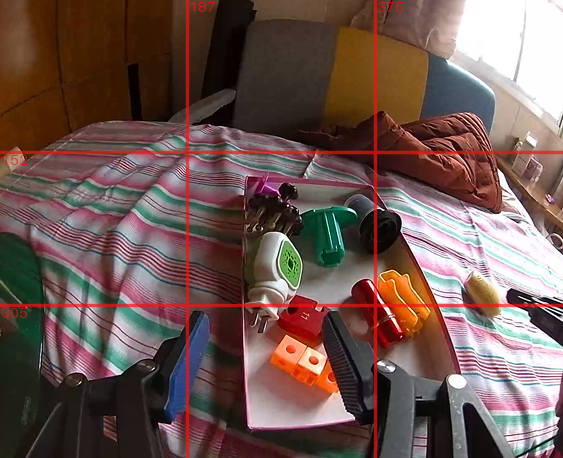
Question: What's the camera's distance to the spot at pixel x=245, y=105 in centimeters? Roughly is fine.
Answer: 99 cm

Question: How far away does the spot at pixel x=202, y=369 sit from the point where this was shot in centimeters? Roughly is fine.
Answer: 17 cm

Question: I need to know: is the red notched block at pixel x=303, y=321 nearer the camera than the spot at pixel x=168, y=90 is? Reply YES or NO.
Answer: YES

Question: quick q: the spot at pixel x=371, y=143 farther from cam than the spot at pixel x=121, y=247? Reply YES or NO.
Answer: YES

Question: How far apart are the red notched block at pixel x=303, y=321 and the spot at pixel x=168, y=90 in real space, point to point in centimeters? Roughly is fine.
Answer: 146 cm

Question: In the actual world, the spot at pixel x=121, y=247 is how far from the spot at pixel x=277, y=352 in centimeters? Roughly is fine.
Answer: 21 cm

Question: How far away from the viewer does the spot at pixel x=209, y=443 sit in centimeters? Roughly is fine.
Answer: 13 cm

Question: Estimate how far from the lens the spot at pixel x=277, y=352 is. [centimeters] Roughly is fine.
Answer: 18 cm

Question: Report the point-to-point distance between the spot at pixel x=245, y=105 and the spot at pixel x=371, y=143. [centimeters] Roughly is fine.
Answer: 72 cm

